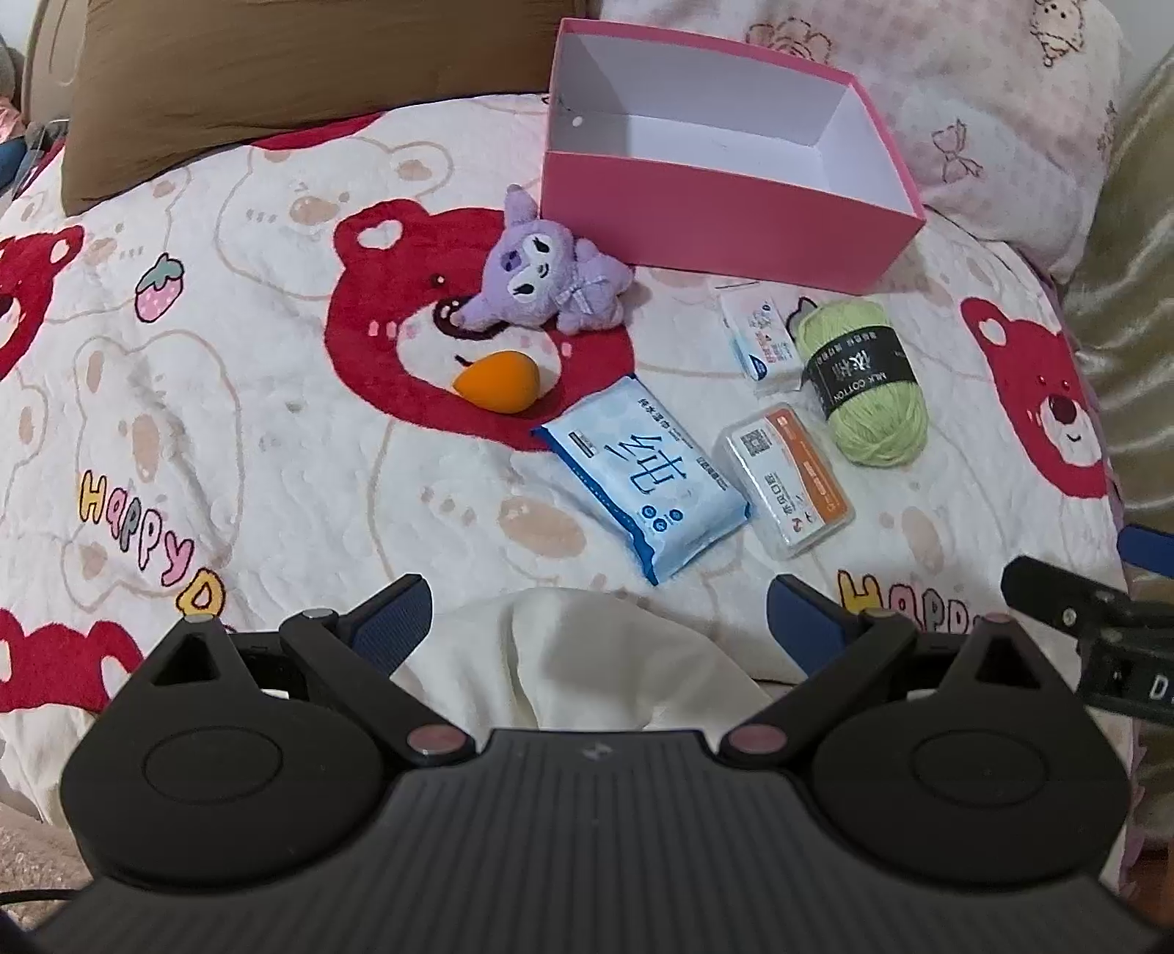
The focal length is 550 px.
### Okay, the green yarn ball versus the pink box: which one's closer to the camera? Answer in a sentence.
Between the green yarn ball and the pink box, the one more in the foreground is the green yarn ball.

### Tell me the distance from the viewpoint to the purple plush toy. Answer in a sentence.
The z-distance from the camera to the purple plush toy is 34.4 cm.

